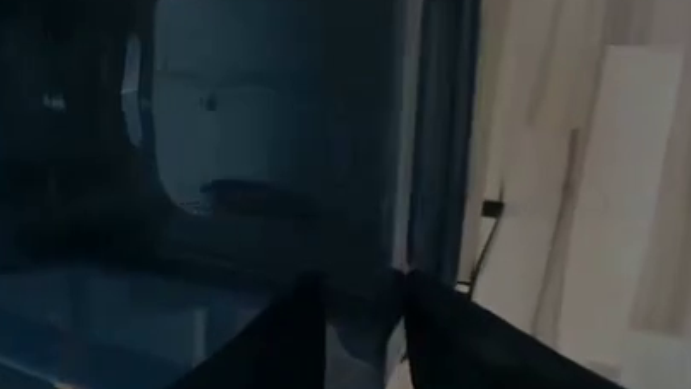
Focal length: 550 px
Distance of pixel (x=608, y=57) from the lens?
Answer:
about 33.6 cm
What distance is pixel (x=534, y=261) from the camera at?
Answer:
about 37.5 cm
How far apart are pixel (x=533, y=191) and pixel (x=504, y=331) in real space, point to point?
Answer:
about 30.5 cm
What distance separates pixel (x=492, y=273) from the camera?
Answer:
about 38.5 cm
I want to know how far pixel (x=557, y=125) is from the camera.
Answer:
about 35.3 cm
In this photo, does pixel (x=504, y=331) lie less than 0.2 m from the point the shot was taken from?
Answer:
yes
